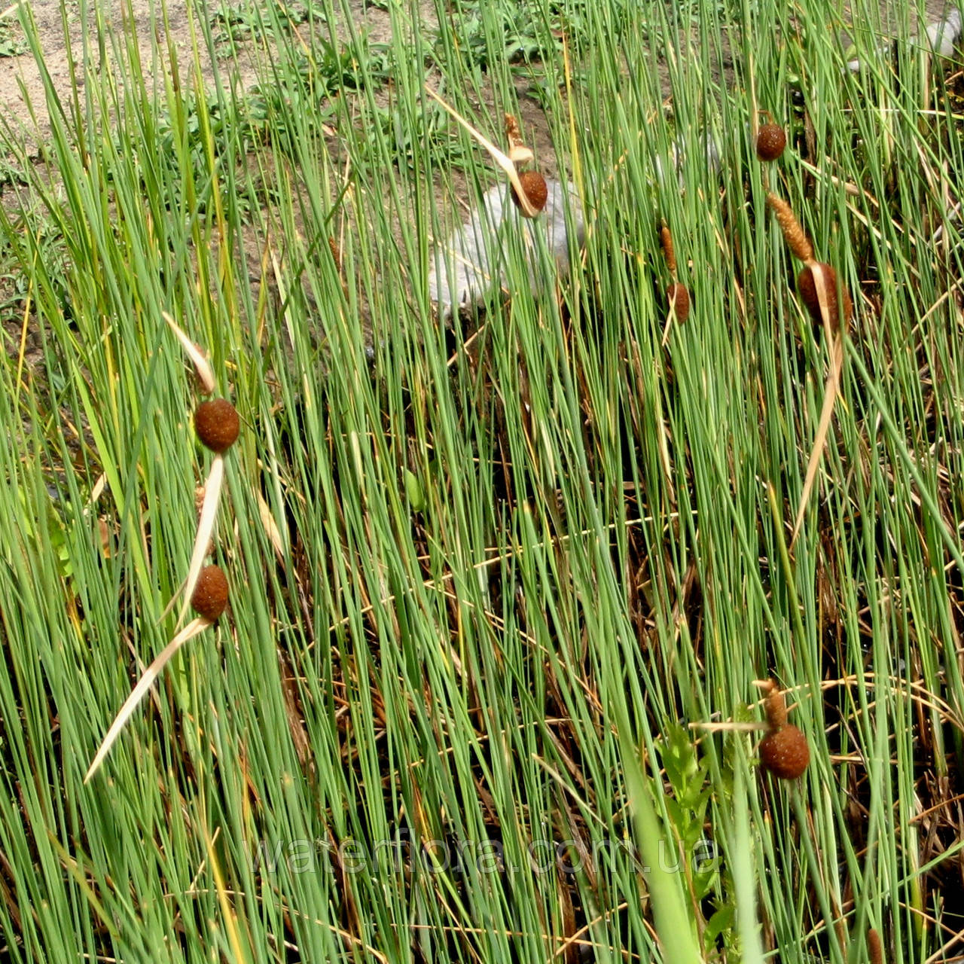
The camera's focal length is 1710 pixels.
How far away does the cylindrical brown flower spike at column 782, row 739 sit from the point where this was shot in inches?
Approximately 25.1 in.
What's the straight distance from the cylindrical brown flower spike at column 782, row 739 over to pixel column 782, row 745 in inches?
Approximately 0.1 in.
Depth of pixel column 782, row 745 from the viewer in inches?
Approximately 25.1 in.
